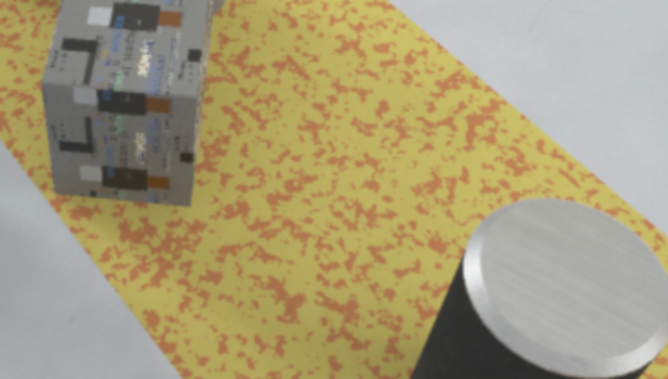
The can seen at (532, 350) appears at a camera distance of 13.1 in.
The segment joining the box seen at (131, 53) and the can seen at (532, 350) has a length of 8.1 in.
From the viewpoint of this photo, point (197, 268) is 18.5 in away.
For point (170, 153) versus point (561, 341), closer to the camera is point (561, 341).
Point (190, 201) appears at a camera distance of 19.1 in.
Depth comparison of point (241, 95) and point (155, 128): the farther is point (241, 95).
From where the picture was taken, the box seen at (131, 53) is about 17.1 in away.
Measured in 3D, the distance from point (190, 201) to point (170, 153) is 1.4 in.
